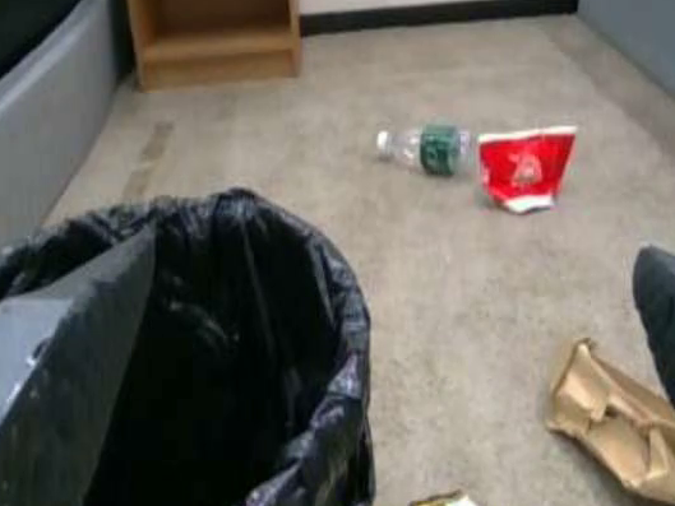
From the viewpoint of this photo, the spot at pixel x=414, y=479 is 61cm away.
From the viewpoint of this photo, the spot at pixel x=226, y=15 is 180cm away.
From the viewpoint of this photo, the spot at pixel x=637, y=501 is 57cm away.
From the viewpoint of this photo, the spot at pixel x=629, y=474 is 56cm away.
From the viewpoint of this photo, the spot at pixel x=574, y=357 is 64cm away.
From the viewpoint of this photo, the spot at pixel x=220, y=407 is 44cm away.
